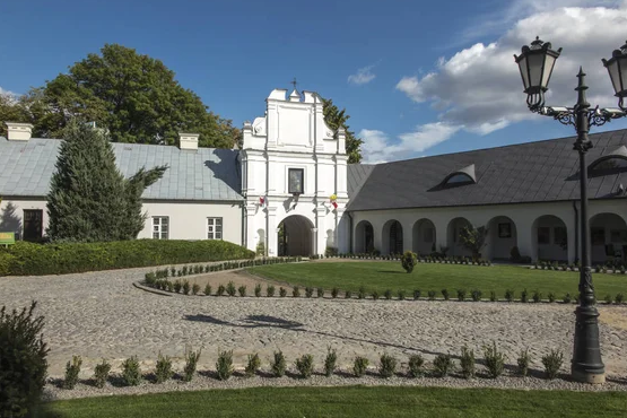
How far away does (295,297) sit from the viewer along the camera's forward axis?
534 inches

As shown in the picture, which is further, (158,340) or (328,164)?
(328,164)

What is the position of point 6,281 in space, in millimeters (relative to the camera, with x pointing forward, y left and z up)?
(16361, 11286, -2676)

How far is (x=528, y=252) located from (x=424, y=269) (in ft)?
26.1

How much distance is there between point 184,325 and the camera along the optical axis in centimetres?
944

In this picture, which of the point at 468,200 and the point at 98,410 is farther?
the point at 468,200

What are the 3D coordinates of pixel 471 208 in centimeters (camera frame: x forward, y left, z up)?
(2707, -951, 3)

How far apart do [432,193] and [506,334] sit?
2141 cm

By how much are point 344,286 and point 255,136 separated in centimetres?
1721

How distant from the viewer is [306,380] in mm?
6275

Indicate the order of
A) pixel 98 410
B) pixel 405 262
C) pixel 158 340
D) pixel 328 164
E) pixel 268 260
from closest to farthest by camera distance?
pixel 98 410 → pixel 158 340 → pixel 405 262 → pixel 268 260 → pixel 328 164

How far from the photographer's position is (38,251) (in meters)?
18.2

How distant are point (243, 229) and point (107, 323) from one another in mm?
20118

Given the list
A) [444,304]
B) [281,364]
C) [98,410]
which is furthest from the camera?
[444,304]

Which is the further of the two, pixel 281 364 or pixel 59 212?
pixel 59 212

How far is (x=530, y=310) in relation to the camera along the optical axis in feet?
38.0

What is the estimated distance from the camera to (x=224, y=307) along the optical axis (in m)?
11.7

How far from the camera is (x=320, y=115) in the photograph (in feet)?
103

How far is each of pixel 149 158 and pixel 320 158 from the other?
11.6 m

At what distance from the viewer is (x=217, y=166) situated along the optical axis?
103 feet

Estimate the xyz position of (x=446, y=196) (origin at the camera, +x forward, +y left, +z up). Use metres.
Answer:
(28.67, -8.49, 0.83)

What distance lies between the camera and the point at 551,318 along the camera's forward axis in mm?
10599

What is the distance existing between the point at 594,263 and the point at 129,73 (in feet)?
114
